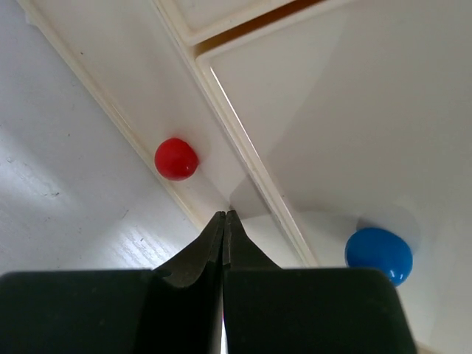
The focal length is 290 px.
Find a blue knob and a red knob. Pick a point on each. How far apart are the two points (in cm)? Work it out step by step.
Blue knob: pixel (378, 254), depth ≈ 8.7 cm
Red knob: pixel (176, 158), depth ≈ 12.2 cm
Offset in the image plane ≈ 7.5 cm
Depth offset = 12.2 - 8.7 = 3.5 cm
Straight-line distance = √(offset in the image plane² + depth offset²) = √(7.5² + 3.5²) = 8.3 cm
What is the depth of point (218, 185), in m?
0.133
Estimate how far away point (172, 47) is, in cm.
9.0
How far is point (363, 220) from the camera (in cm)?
9.2
